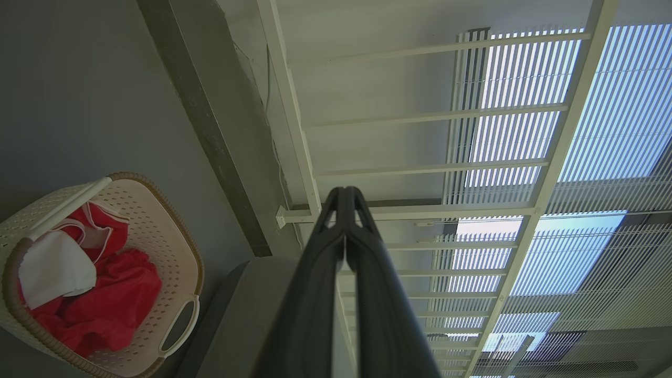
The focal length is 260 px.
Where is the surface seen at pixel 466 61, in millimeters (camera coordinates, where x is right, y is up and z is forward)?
(415, 373, 789)

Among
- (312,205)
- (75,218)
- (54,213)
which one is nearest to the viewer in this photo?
(54,213)

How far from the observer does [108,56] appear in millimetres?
469

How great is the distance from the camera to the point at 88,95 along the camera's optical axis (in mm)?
432

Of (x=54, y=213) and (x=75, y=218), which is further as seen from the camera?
(x=75, y=218)

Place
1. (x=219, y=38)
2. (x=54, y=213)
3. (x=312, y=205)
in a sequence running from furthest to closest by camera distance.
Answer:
(x=312, y=205), (x=219, y=38), (x=54, y=213)

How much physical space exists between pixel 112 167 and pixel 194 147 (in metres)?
0.24

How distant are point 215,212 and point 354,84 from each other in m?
0.66

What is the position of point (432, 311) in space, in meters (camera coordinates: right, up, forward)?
(0.544, -0.726, 1.395)

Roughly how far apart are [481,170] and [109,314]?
3.569ft

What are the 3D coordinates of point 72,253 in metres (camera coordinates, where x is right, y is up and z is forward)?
(-0.379, -0.106, 0.350)

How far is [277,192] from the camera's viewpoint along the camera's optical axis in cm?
107.9

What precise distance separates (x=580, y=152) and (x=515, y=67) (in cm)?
52.3

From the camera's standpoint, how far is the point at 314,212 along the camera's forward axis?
3.328 feet

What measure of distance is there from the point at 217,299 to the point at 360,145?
0.76 meters

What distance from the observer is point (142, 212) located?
43.5cm

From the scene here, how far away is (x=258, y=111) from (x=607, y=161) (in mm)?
1422

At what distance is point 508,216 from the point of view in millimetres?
983

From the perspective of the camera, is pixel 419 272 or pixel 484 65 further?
pixel 419 272

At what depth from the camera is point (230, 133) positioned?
752mm

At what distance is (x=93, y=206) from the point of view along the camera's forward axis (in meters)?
0.39

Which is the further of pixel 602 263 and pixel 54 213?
pixel 602 263

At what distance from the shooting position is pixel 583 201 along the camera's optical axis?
1.08m
